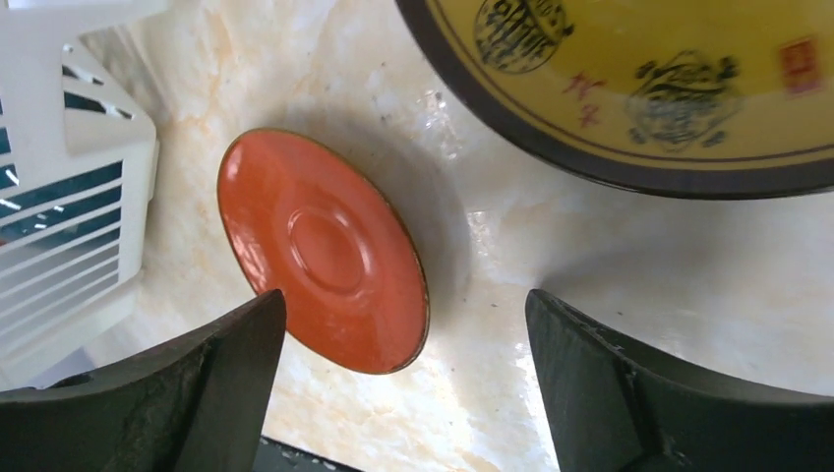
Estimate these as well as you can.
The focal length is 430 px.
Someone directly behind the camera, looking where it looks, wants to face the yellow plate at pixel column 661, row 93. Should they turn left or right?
Right.
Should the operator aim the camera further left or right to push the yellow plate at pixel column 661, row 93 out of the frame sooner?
Left.
